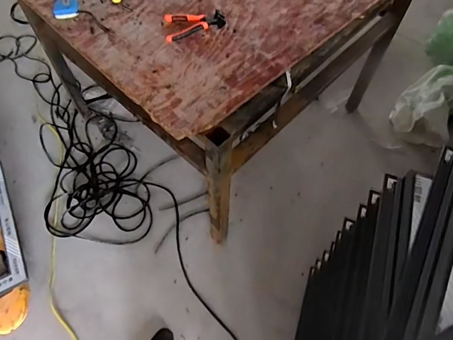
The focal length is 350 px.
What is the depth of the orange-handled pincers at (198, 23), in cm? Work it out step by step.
Edge pixels: (165, 22), (225, 17)
True span ≈ 16.5 cm
Apparent span = √((225 − 165)² + (22 − 17)²) = 60 px
Depth = focal length × true span / apparent span = 350 × 16.5 / 60 = 96.2 cm
